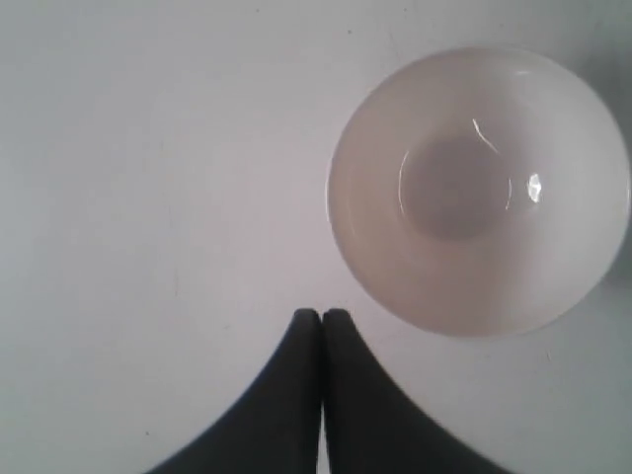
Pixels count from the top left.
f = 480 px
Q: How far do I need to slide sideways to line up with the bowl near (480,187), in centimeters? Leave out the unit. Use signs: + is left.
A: -8.0
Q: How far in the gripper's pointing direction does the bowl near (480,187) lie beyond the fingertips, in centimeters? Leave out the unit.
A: 13.0
